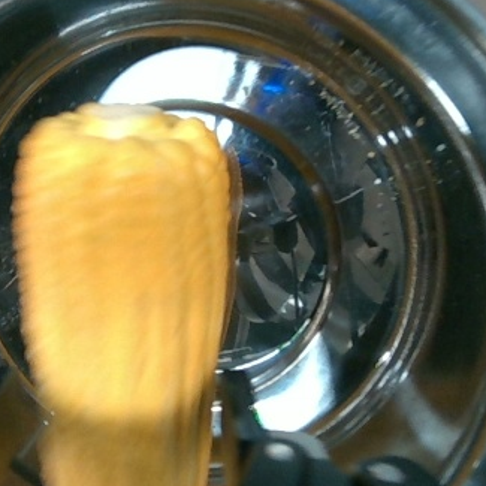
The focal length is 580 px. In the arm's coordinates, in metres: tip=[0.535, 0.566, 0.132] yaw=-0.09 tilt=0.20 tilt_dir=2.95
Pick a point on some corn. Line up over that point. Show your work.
Corn: at (120, 190)
Spot straight below the gripper: (121, 399)
Error right in the image ≈ 0.003 m
Error up in the image ≈ 0.060 m
Image right, in the arm's axes = (cos(yaw), sin(yaw)) = (cos(-0.09), sin(-0.09)) = (0.996, -0.090)
Image up, in the arm's axes = (-sin(yaw), cos(yaw)) = (0.090, 0.996)
Move = error right × image right + error up × image up = 0.003 × (0.996, -0.090) + 0.060 × (0.090, 0.996) = (0.008, 0.059) m
Target = tip + move = (0.535, 0.566) + (0.008, 0.059) = (0.543, 0.625) m
Distance to move = √(0.008² + 0.059²) = 0.060 m
Lined up before moving (within 0.02 m)? 0.060 ≥ 0.02, so no
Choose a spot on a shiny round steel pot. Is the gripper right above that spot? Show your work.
Shiny round steel pot: at (419, 310)
Spot straight below the gripper: (121, 399)
Error right in the image ≈ 0.095 m
Error up in the image ≈ 0.011 m
Image right, in the arm's axes = (cos(yaw), sin(yaw)) = (cos(-0.09), sin(-0.09)) = (0.996, -0.090)
Image up, in the arm's axes = (-sin(yaw), cos(yaw)) = (0.090, 0.996)
Move = error right × image right + error up × image up = 0.095 × (0.996, -0.090) + 0.011 × (0.090, 0.996) = (0.096, 0.002) m
Target = tip + move = (0.535, 0.566) + (0.096, 0.002) = (0.631, 0.568) m
Distance to move = √(0.096² + 0.002²) = 0.096 m
Lined up (within 0.02 m)? 0.096 ≥ 0.02, so no
